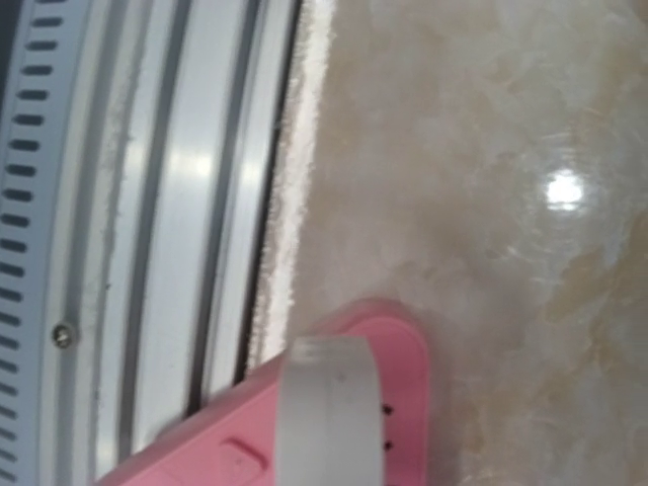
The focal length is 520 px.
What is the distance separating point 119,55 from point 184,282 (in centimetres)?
9.5

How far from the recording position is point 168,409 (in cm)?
19.1

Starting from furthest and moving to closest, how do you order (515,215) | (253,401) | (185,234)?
(185,234) → (515,215) → (253,401)

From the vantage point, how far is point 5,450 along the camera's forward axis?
209 mm

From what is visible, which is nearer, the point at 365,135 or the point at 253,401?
the point at 253,401

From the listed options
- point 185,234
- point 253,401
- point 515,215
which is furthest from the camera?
point 185,234

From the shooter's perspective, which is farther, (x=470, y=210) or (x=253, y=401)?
(x=470, y=210)

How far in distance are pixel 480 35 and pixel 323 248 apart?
0.300 ft

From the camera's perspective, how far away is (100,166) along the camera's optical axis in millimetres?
194

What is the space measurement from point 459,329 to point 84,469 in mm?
166

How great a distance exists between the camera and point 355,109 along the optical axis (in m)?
0.175

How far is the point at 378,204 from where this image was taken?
0.174m

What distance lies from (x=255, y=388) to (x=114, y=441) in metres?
0.092

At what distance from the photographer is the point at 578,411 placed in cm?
16.2

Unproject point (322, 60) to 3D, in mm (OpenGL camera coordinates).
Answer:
(1, 65, -177)

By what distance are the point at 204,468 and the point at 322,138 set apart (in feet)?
0.374

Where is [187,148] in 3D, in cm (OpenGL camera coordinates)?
(-4.9, 3.5, -18.7)

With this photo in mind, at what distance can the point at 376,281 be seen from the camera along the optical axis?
0.175 metres

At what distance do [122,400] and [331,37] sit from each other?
0.161m

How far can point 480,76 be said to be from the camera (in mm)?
166

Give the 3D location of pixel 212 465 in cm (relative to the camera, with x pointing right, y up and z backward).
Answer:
(-3.1, -6.5, -14.3)

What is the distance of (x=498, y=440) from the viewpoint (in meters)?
0.168

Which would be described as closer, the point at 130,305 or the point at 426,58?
the point at 426,58
